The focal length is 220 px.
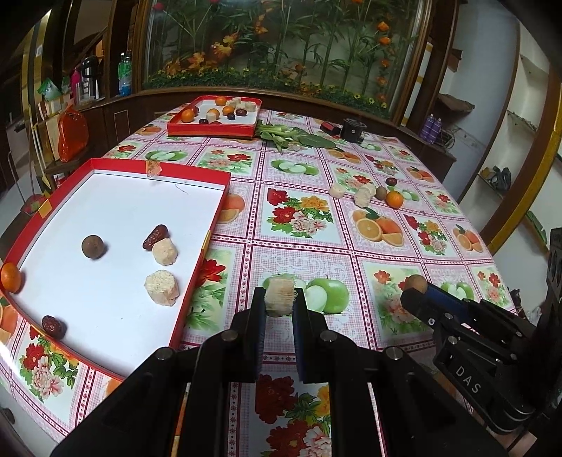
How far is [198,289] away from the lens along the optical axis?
18.5 centimetres

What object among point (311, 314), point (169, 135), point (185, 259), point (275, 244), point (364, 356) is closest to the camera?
point (364, 356)

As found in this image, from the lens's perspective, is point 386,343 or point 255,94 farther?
point 255,94

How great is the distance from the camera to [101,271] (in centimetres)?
16.1

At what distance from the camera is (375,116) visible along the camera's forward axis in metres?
1.210

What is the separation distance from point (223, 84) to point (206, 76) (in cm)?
13.3

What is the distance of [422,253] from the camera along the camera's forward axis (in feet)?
0.908

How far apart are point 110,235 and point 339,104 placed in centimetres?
143.2

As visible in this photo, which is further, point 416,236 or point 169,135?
point 169,135

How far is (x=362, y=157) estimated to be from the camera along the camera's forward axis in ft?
1.628

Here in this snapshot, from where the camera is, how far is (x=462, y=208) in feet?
3.385

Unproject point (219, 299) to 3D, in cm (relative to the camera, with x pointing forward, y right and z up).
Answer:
(18.2, -5.2, -5.4)

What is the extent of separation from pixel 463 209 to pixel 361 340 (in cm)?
144.5

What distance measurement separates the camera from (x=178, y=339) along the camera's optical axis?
13.8cm

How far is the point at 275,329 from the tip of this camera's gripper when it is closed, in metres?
0.060

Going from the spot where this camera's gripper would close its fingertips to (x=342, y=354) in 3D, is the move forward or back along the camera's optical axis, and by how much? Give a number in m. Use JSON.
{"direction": "back", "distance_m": 0.063}

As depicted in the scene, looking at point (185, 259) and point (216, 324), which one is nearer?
point (216, 324)

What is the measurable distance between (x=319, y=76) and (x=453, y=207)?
3.932 feet

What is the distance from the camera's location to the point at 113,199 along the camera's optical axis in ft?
0.761

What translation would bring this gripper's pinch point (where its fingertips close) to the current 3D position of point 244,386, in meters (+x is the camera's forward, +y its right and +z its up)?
(0.003, -0.025, -0.076)

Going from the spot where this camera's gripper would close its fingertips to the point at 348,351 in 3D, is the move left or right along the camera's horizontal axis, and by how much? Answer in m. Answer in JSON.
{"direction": "right", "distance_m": 0.026}

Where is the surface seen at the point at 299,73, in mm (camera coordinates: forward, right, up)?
(1071, 132, 1034)

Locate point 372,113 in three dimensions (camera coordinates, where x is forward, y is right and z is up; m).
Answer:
(1.213, 0.647, 0.854)

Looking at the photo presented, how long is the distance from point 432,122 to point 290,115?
124.2 cm

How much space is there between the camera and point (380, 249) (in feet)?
0.876

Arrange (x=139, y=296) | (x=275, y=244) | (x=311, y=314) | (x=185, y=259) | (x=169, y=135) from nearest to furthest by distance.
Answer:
(x=311, y=314) → (x=139, y=296) → (x=185, y=259) → (x=275, y=244) → (x=169, y=135)

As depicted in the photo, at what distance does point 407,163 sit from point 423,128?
1104mm
